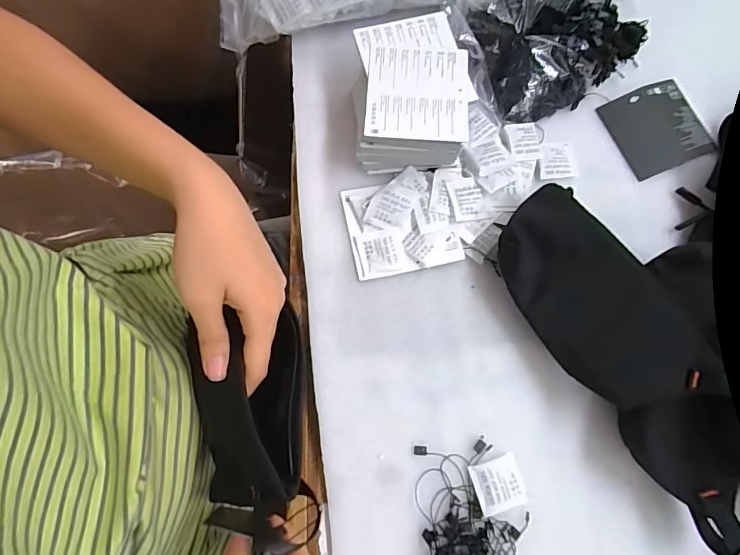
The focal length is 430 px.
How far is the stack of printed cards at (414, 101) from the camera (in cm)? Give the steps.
Opposite edges: (422, 15), (422, 169)
Real span ≈ 14.8 cm
Apparent span = 169 - 15 = 154 px
Distance = focal length · real span / apparent span = 430 · 14.8 / 154 = 41.3 cm
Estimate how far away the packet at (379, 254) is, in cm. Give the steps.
Opposite edges: (357, 252), (402, 239)
Real span ≈ 4.4 cm
Apparent span = √((402 - 357)² + (252 - 239)²) = 47 px
Distance = focal length · real span / apparent span = 430 · 4.4 / 47 = 40.3 cm
